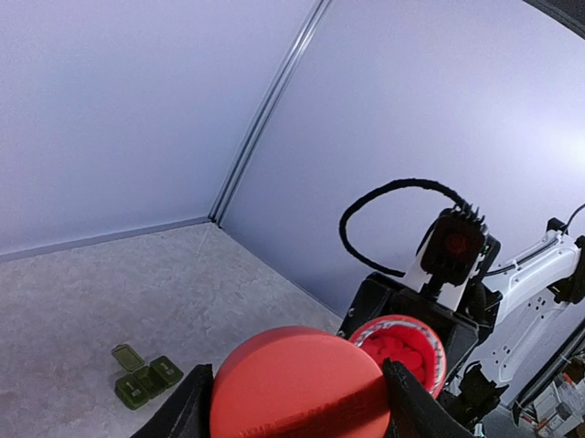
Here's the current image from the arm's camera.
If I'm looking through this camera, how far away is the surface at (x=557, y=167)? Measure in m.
Somewhere near 0.557 m.
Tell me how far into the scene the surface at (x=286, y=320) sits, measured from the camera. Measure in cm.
It's roughly 62.5 cm from the lens.
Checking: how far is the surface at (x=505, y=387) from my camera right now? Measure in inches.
Looks like 17.4 in.
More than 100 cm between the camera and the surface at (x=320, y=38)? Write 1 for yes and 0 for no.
0
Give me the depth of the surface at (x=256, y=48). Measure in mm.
Estimated at 672 mm.
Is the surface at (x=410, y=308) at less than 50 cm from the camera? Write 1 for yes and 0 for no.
1
